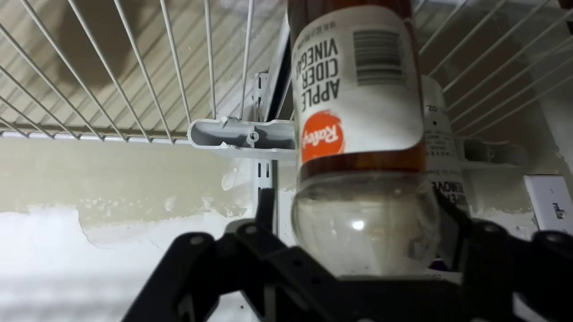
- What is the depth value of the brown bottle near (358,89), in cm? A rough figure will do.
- 13 centimetres
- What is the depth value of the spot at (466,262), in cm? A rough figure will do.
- 9 centimetres
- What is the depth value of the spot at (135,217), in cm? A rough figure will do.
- 38 centimetres
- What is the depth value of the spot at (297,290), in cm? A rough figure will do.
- 8 centimetres
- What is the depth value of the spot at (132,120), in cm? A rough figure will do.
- 42 centimetres
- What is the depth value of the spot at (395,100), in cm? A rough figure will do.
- 13 centimetres
